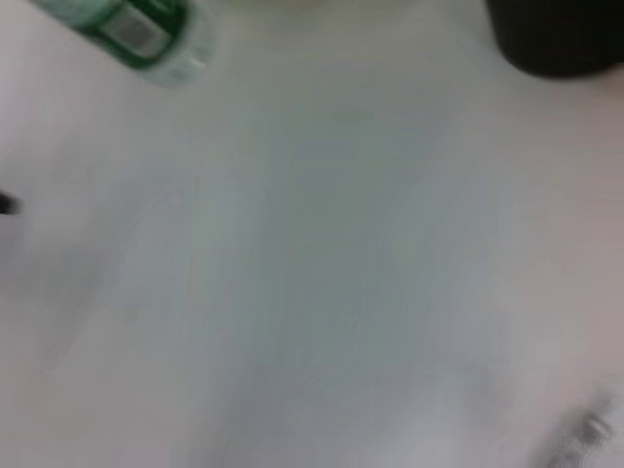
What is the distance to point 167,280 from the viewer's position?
0.356 meters

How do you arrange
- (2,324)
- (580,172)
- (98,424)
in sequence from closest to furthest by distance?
1. (580,172)
2. (98,424)
3. (2,324)

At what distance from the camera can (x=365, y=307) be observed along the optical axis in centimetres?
29.9

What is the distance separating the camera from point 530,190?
278mm

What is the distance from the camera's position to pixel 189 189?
366 millimetres

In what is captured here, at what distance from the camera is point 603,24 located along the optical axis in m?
0.243

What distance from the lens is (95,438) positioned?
350 millimetres

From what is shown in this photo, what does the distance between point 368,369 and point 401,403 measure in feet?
0.074

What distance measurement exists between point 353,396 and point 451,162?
0.126m

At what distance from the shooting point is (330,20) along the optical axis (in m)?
0.353

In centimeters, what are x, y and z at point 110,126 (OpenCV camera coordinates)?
(-14.3, -7.5, 41.0)

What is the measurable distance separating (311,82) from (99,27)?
0.392 ft

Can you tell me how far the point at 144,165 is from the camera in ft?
1.271

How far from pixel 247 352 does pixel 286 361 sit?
0.97 inches

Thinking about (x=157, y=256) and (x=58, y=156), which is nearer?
(x=157, y=256)

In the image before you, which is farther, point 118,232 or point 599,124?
point 118,232

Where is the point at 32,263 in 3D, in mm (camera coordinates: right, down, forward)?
(-195, 19, 408)

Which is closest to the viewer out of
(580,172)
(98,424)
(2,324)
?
(580,172)

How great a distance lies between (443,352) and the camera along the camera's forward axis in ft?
0.910

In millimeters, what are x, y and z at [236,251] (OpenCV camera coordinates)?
(-47, 9, 340)

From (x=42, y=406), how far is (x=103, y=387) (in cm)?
4.9

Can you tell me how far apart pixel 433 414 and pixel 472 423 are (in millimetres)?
18

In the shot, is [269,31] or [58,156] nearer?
[269,31]
